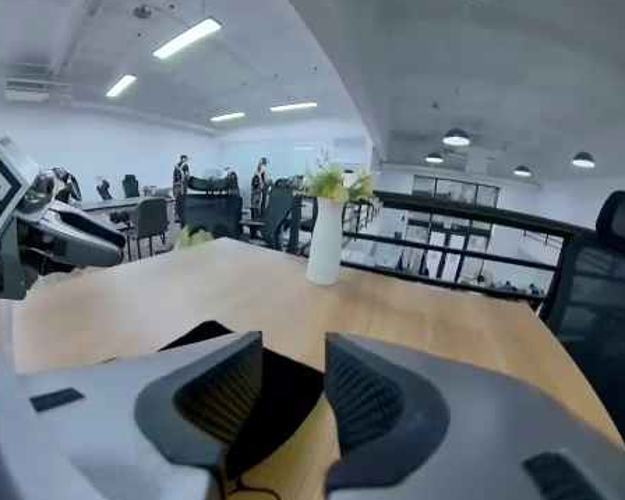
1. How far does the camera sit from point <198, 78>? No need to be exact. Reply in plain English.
Close to 3.3 m.
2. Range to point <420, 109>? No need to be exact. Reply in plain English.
I'd say 3.9 m.
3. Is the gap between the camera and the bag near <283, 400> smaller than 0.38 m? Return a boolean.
true
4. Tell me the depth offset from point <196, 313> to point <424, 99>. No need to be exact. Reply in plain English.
3.2 m.
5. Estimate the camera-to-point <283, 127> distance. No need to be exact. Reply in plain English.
The depth is 5.0 m.
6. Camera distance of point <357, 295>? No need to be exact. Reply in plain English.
I'd say 0.5 m.
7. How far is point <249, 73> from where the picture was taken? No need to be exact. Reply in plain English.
Around 3.4 m.
